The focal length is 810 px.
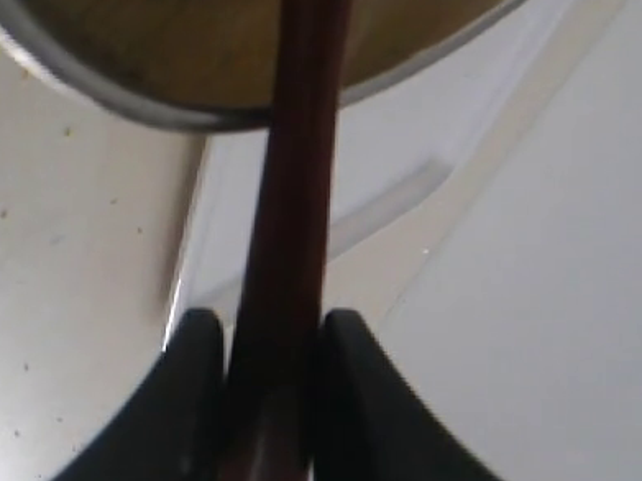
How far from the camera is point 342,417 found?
0.093 m

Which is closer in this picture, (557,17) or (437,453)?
(437,453)

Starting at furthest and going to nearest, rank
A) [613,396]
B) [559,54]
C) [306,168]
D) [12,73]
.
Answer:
[613,396]
[559,54]
[12,73]
[306,168]

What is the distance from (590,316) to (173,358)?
1.649ft

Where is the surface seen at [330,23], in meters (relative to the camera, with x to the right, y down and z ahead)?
(0.001, -0.028, 0.104)

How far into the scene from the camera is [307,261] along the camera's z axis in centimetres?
10.8

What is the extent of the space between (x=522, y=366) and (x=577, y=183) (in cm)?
16.9

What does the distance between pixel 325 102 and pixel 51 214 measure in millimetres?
136

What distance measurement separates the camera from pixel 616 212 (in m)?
0.512

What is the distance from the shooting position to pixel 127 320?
1.044 feet

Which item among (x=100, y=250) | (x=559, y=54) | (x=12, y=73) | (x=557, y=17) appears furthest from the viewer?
(x=559, y=54)

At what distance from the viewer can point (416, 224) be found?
53.0 cm

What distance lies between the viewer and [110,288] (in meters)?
0.284

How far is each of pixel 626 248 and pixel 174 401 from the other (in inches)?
18.64

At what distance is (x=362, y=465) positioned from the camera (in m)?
0.082

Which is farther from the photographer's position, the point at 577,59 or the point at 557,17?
the point at 577,59

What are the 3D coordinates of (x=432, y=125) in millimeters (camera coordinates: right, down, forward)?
(53, -54, 383)

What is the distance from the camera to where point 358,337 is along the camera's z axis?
0.357 feet

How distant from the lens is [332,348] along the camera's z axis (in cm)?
10.5

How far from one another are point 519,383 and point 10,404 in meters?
0.432

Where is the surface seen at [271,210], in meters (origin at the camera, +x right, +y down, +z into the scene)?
(-0.006, -0.004, 0.106)

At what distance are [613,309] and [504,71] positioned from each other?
228 millimetres

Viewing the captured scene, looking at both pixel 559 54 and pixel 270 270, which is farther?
pixel 559 54
